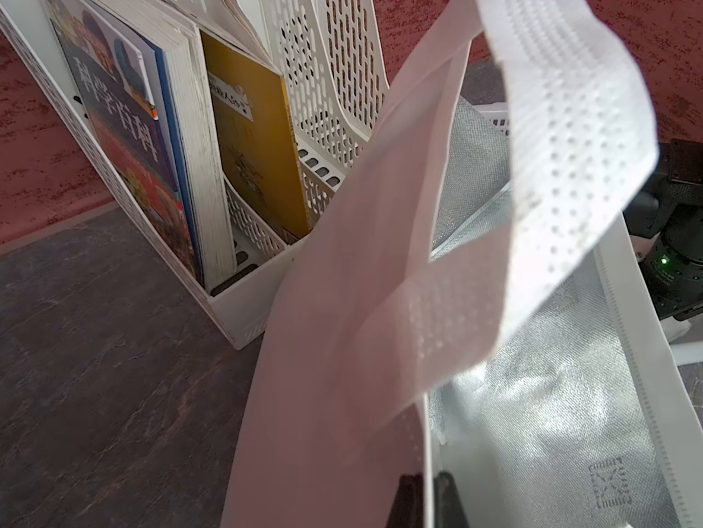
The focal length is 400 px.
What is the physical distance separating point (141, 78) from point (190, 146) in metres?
0.062

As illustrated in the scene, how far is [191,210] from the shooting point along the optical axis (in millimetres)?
403

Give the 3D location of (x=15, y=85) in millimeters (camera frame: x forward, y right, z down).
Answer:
(468, -323, -166)

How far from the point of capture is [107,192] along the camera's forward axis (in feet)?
1.916

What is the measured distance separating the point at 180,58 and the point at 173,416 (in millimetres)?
291

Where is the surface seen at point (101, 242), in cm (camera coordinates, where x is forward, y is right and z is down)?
(53.1, -28.2, -2.3)

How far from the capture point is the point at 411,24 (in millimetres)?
660

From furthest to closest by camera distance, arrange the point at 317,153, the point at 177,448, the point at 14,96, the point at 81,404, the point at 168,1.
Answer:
the point at 317,153 > the point at 14,96 > the point at 81,404 > the point at 177,448 > the point at 168,1

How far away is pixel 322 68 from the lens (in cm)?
61.6

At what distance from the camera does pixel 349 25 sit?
532mm

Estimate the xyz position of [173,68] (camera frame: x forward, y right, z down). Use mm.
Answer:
(319, -124, -132)

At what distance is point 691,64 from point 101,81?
831 mm

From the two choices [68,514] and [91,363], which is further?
[91,363]

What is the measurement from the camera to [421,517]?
75mm

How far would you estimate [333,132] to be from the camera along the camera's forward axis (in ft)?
2.077

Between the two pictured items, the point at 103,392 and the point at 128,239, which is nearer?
the point at 103,392

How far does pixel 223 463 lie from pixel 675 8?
88.4cm

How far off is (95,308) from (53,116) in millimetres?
201

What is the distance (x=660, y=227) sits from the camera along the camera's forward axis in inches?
10.92

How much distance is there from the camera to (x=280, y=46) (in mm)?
549

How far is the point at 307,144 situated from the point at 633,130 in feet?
1.936

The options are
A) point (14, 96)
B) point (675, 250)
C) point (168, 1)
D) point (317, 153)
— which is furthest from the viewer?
point (317, 153)

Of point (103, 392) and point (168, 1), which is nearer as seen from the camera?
point (168, 1)
